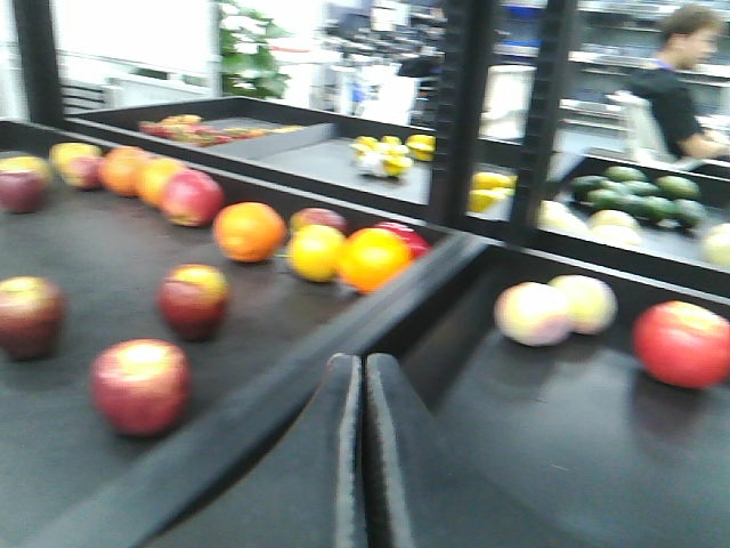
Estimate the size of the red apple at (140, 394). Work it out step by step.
Real size ≈ 8.1 cm
Endpoints: (140, 339), (140, 435)
Apparent size = 435 − 339 = 96 px
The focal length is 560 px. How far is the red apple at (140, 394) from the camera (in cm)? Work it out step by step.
Distance = focal length × real size / apparent size = 560 × 8.1 / 96 = 47.2 cm
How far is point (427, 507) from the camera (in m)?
0.066
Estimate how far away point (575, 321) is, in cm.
73.3
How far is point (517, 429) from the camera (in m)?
0.558
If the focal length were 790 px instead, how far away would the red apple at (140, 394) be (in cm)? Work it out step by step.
Distance = focal length × real size / apparent size = 790 × 8.1 / 96 = 66.7 cm
